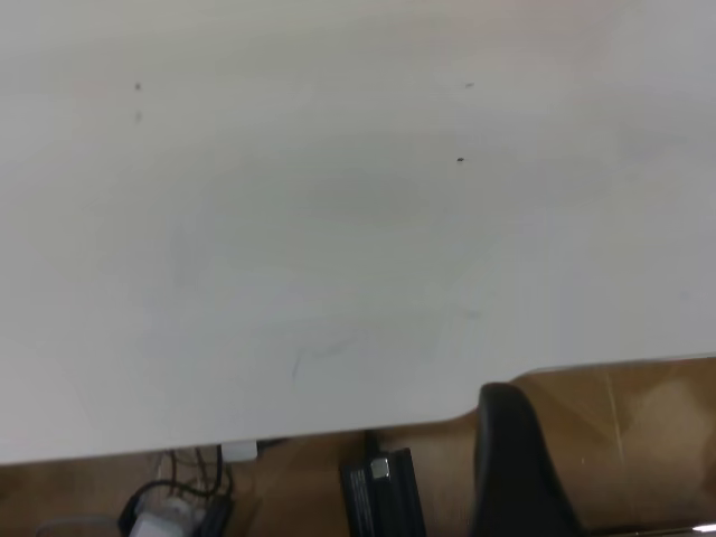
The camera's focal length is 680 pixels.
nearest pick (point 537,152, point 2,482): Point 537,152.
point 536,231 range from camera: 42 centimeters.
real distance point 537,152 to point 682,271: 11 centimeters.
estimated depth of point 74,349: 40 centimeters.
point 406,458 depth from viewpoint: 125 centimeters.
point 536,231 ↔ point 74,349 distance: 28 centimeters.
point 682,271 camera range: 41 centimeters.
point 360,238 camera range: 42 centimeters.
